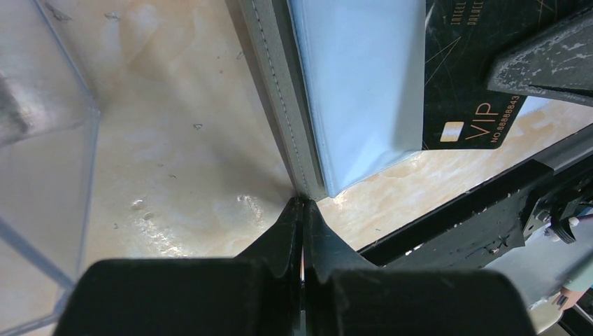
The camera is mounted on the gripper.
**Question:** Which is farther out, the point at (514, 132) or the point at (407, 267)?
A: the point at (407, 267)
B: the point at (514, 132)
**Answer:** A: the point at (407, 267)

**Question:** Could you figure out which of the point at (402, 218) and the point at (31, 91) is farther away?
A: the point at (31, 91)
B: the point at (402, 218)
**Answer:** B: the point at (402, 218)

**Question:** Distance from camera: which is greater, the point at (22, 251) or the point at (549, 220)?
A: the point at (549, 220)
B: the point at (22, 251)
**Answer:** A: the point at (549, 220)

